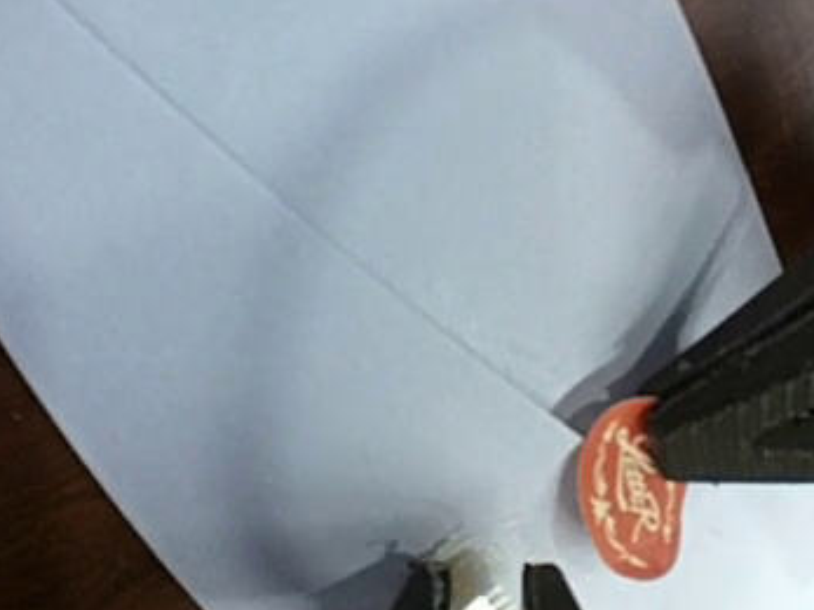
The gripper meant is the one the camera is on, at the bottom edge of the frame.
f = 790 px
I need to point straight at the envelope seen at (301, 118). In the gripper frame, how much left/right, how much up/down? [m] Left 0.023 metres, then up 0.056 metres
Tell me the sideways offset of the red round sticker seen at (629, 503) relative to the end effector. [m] Right 0.021 metres
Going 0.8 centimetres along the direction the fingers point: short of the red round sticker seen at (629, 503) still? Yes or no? Yes
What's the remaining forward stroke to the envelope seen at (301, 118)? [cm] 2.5 centimetres
